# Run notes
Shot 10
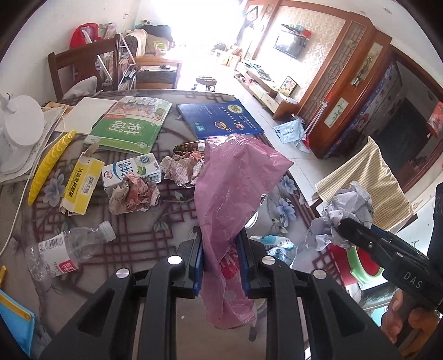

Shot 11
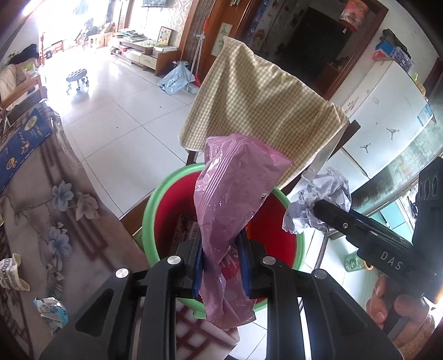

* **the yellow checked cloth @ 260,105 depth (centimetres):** 41.2
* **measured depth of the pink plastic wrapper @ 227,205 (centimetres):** 9.4
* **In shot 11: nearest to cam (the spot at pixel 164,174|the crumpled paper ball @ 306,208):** crumpled paper ball @ 306,208
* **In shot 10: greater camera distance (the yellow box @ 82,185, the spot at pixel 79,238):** yellow box @ 82,185
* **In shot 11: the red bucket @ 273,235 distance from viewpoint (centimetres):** 31.9
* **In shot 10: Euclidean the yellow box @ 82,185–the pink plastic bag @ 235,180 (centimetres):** 29.4
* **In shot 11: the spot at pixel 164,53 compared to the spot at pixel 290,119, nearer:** spot at pixel 290,119
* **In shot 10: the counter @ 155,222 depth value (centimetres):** 27.6
